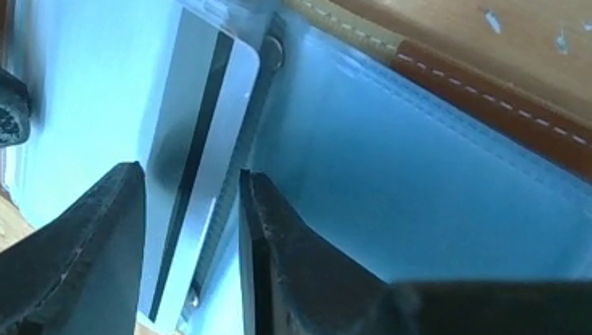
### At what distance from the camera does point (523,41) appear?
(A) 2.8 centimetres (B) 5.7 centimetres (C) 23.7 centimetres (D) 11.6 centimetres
D

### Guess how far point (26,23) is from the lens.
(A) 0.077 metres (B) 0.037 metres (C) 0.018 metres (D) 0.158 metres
D

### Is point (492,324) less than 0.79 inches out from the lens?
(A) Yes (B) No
B

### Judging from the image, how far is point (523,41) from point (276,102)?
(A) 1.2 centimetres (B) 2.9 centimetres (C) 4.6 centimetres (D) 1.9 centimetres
C

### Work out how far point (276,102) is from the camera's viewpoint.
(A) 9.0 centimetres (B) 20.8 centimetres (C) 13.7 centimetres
C

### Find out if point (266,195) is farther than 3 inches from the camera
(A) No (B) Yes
B

